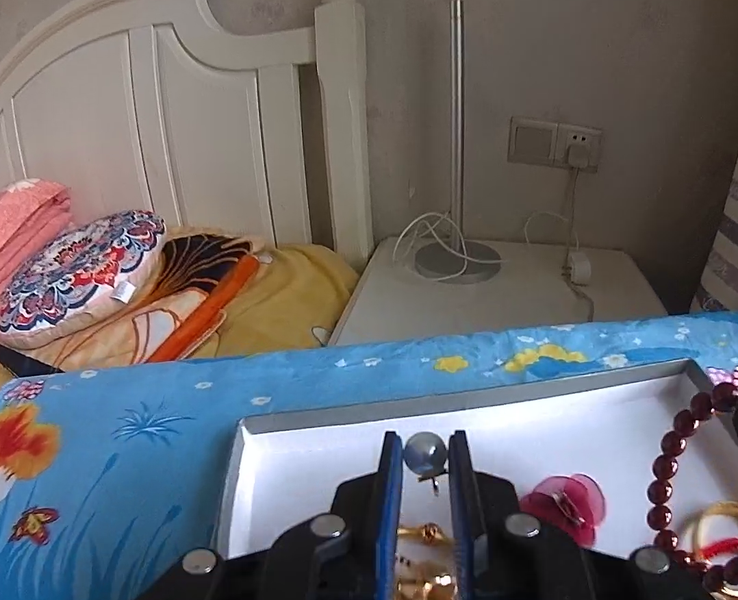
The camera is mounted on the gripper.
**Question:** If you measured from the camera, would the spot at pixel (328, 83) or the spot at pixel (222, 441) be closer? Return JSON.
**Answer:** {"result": "spot at pixel (222, 441)"}

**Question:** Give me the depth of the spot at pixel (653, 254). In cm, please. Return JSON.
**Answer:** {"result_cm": 73.1}

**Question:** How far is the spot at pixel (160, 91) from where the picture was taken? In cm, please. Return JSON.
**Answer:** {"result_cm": 73.6}

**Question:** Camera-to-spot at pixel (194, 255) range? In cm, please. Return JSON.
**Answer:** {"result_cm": 72.5}

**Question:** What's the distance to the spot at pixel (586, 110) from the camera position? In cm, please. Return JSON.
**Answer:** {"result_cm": 63.6}

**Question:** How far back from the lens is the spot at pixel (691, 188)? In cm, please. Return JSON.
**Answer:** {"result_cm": 64.1}

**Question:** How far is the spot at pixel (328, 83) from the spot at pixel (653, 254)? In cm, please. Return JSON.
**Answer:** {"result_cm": 71.7}

